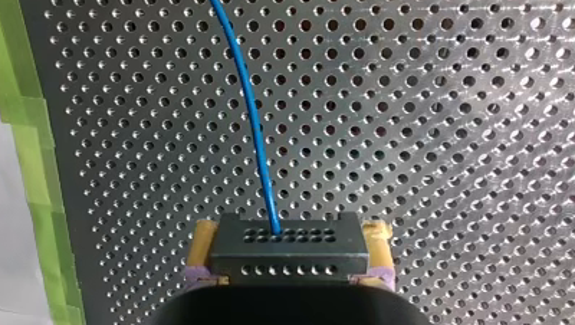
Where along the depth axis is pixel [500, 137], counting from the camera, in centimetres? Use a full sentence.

The distance from the camera to pixel [500, 137] is 33.2 centimetres.

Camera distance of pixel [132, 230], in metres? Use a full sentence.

The camera is separated from pixel [132, 230] by 0.424 metres.

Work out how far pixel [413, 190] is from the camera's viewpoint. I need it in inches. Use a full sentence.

In camera coordinates, pixel [413, 190] has a depth of 14.3 inches.

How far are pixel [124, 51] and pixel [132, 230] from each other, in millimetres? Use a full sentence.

The vector from pixel [124, 51] to pixel [132, 230] has a length of 173 millimetres.

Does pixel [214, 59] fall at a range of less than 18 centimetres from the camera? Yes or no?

No.

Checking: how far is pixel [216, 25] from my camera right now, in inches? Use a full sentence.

The estimated depth of pixel [216, 25] from the camera is 13.2 inches.

